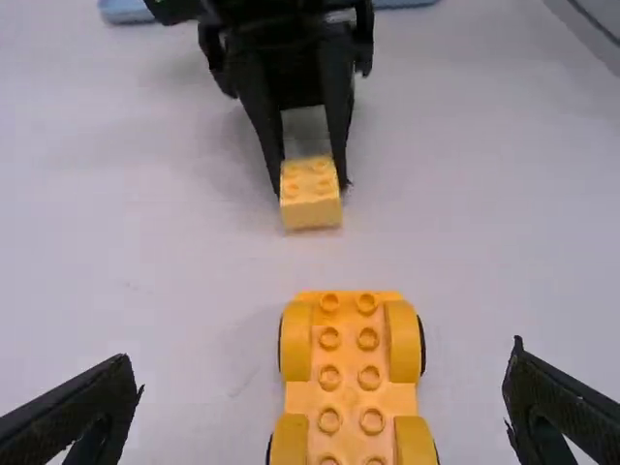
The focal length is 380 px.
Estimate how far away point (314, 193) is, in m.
0.206
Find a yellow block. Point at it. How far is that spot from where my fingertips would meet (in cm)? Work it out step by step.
Where the fingertips would meet: at (320, 373), depth ≈ 9.5 cm
Yellow block: at (311, 203), depth ≈ 20.5 cm
Ahead = object depth - fingertip depth = 20.5 - 9.5 = 11.0 cm
Right of the fingertips ≈ -0.4 cm
Down from the fingertips ≈ -5.2 cm
Distance = sqrt(ahead^2 + right^2 + down^2) = sqrt(11.0^2 + (-0.4)^2 + (-5.2)^2) = 12.2 cm
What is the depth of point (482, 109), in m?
0.289
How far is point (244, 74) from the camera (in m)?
0.207
